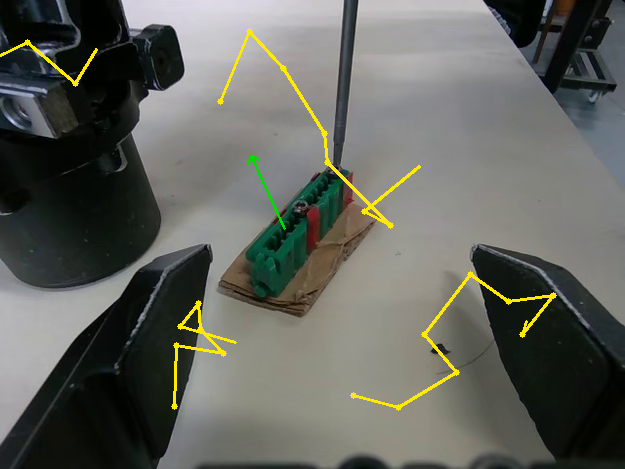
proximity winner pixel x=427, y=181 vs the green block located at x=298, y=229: The green block located at x=298, y=229
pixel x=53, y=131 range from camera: 3 inches
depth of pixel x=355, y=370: 4 inches
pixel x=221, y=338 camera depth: 4 inches
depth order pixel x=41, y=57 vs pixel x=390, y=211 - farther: Pixel x=390, y=211
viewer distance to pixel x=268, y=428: 3 inches
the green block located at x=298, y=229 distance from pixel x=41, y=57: 3 inches
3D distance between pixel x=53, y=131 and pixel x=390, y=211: 4 inches
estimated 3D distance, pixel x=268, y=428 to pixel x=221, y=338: 1 inch
